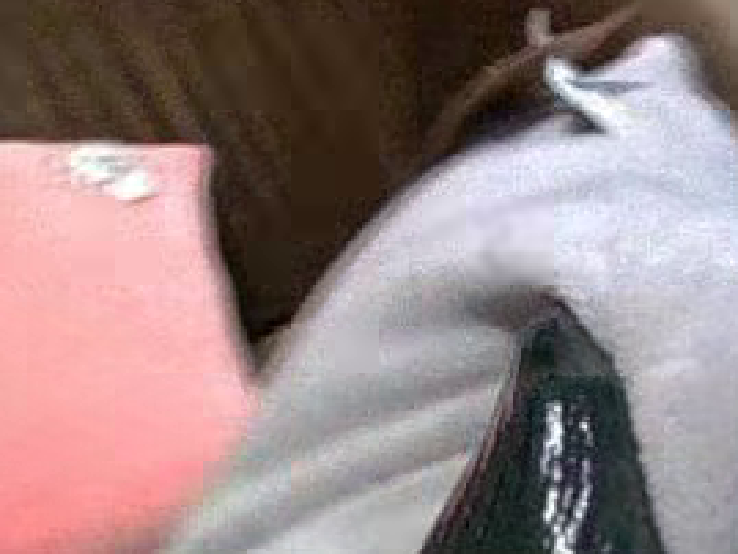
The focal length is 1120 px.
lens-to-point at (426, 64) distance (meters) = 0.920
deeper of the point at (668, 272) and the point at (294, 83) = point at (294, 83)
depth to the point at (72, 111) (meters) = 0.912
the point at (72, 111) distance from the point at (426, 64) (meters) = 0.276
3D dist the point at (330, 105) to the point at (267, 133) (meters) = 0.056
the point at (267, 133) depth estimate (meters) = 0.938
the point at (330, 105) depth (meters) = 0.941
